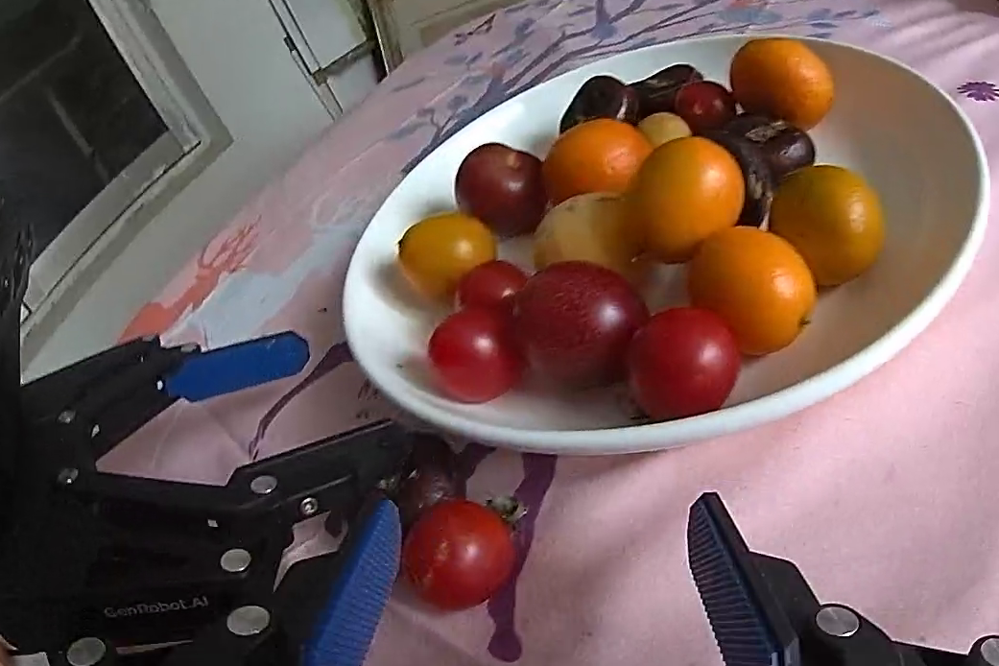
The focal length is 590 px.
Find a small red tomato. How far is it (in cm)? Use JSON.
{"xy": [459, 552], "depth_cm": 14.3}
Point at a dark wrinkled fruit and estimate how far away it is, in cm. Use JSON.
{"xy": [603, 98], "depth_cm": 26.1}
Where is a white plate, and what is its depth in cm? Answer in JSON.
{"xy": [891, 124], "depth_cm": 20.1}
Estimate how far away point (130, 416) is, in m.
0.17
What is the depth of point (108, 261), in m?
1.00
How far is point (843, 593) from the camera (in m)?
0.12
